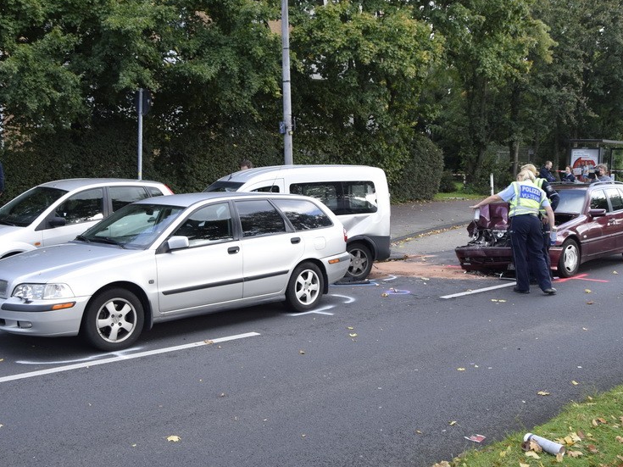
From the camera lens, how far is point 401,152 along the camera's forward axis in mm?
25331

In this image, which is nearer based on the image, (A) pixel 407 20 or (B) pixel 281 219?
(B) pixel 281 219

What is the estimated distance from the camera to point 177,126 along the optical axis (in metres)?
20.3

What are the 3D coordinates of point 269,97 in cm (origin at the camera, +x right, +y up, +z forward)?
(-115, 379, 2140)

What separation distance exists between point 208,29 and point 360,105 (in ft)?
19.9

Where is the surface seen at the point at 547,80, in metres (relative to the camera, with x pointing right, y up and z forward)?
(10.01, 6.45, 32.39)

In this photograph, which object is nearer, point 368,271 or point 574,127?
point 368,271

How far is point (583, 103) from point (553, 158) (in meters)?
5.46

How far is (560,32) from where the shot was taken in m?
32.4

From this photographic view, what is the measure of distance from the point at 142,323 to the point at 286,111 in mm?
9433

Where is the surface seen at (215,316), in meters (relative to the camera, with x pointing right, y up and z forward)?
(-1.19, -1.03, 9.51)

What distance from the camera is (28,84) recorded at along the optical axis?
14.7 metres

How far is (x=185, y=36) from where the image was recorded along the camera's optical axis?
17.4 metres

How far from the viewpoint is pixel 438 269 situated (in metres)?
13.5

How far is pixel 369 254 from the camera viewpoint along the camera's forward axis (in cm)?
1216

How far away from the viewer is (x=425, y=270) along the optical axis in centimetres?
1332

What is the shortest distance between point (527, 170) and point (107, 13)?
919 cm

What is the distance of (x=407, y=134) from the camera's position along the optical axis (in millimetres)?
25563

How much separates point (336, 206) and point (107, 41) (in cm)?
709

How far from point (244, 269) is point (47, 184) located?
15.5 ft

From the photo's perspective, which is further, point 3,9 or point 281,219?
point 3,9

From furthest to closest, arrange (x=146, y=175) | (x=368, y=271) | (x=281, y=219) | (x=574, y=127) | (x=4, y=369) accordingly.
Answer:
(x=574, y=127), (x=146, y=175), (x=368, y=271), (x=281, y=219), (x=4, y=369)

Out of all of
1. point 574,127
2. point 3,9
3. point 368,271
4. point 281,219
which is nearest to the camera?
point 281,219
